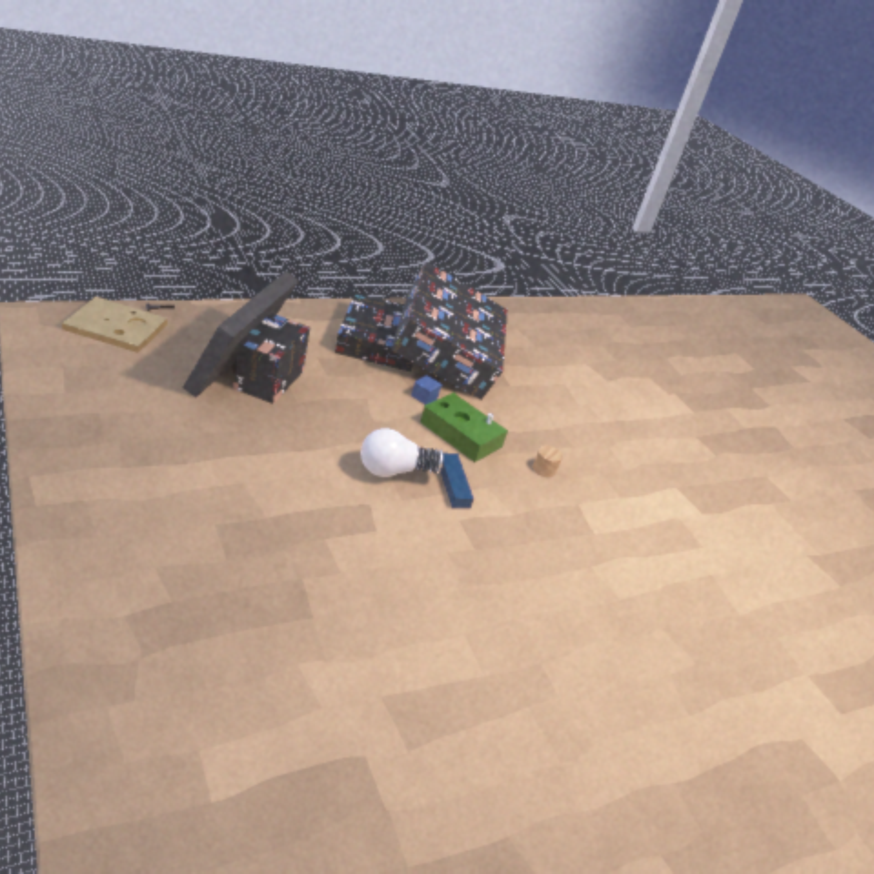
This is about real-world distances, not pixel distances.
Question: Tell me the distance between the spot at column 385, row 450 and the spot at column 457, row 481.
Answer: approx. 82 mm

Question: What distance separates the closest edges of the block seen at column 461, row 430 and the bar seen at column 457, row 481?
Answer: approx. 19 mm

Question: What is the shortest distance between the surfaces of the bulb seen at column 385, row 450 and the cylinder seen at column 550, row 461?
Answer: approx. 112 mm

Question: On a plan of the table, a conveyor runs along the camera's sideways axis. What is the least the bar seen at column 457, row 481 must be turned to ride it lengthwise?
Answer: approx. 78°

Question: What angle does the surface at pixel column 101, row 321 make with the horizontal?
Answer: approx. 0°

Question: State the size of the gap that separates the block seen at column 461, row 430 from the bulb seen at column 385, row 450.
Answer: approx. 49 mm

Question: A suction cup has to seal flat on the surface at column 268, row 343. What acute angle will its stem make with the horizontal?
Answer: approx. 89°

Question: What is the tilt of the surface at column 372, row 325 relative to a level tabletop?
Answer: approx. 0°

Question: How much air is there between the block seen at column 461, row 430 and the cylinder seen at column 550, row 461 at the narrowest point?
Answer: approx. 39 mm

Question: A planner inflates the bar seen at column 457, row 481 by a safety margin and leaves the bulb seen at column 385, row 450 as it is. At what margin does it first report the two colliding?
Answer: approx. 7 mm

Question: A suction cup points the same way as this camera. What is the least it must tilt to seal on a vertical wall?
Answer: approx. 36°

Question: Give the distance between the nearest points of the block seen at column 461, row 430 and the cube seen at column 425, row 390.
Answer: approx. 17 mm

